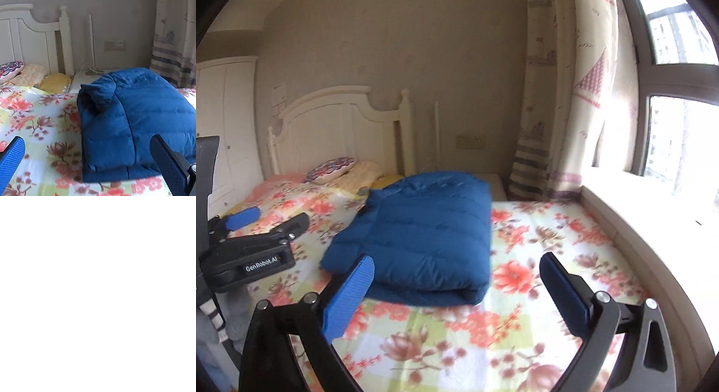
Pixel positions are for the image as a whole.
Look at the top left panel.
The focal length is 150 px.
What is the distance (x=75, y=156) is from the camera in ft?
0.975

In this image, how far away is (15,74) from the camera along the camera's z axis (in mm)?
915

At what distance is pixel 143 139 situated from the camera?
212 millimetres

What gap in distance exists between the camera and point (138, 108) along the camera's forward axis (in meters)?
0.269

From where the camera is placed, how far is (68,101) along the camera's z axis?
20.14 inches

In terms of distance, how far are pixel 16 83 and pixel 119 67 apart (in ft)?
2.670

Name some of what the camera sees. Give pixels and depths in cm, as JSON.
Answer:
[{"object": "curtain", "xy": [183, 20], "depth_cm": 69.8}, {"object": "blue padded jacket", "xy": [137, 122], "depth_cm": 23.9}]

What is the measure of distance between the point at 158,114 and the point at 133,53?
3.347ft

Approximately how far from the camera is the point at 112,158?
203 mm

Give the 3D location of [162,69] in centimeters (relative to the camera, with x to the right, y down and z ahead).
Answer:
(42.7, -18.6, 91.2)

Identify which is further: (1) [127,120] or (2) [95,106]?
(2) [95,106]

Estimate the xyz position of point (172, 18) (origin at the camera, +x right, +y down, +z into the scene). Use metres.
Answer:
(0.474, -0.491, 0.756)

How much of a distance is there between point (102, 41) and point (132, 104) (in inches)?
37.63

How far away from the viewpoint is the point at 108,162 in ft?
0.662

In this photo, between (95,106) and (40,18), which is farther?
(40,18)

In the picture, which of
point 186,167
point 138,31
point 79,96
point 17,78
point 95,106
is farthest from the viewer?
point 138,31

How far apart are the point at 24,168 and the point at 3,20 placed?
1.227m

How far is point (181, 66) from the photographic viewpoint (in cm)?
73.2
